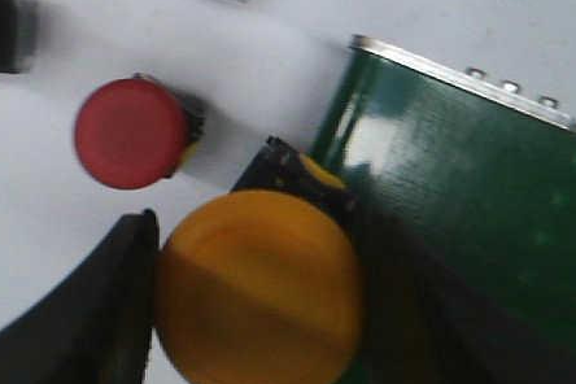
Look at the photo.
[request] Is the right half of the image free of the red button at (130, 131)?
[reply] yes
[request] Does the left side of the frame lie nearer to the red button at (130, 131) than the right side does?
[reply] yes
